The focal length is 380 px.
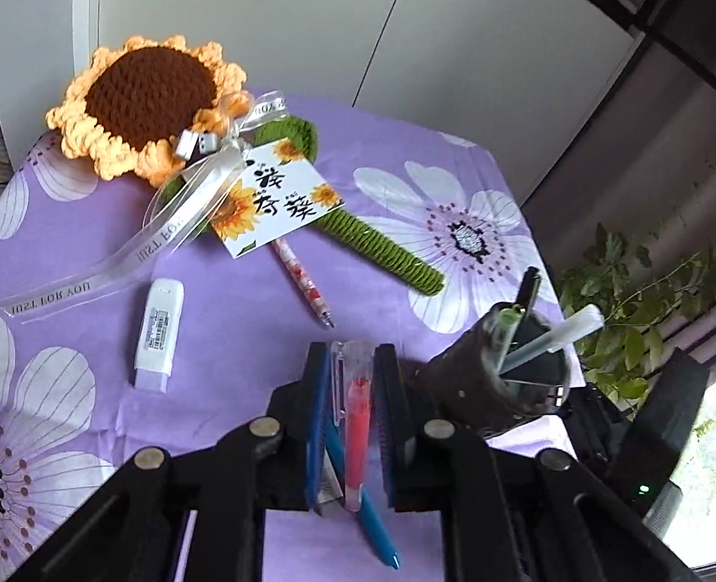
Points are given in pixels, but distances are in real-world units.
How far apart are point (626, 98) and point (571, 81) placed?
17.0cm

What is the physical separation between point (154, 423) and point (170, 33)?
627mm

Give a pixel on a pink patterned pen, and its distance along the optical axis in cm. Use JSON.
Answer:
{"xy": [303, 282], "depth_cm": 28.5}

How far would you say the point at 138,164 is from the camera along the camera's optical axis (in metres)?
0.267

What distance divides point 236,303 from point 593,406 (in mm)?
262

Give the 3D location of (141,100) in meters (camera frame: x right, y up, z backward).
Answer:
(-0.186, 0.158, -0.255)

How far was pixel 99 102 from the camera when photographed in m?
0.246

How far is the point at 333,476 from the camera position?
212 millimetres

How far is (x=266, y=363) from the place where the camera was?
9.78 inches

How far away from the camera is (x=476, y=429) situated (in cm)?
20.6

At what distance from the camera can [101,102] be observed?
246mm

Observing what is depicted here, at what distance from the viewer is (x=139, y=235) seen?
0.742 ft

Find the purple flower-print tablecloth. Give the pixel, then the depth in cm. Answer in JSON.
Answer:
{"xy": [207, 350], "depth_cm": 23.8}

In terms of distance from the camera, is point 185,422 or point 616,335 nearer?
point 185,422

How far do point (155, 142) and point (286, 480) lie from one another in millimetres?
307

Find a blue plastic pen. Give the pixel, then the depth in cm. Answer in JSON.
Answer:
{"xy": [377, 535], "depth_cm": 20.0}

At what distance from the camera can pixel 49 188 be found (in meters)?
0.250

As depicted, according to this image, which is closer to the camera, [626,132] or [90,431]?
[90,431]

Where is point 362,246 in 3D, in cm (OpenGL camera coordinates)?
(0.4, 3.7, -31.5)

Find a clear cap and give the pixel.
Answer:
[358,362]

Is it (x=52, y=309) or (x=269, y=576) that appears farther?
(x=52, y=309)
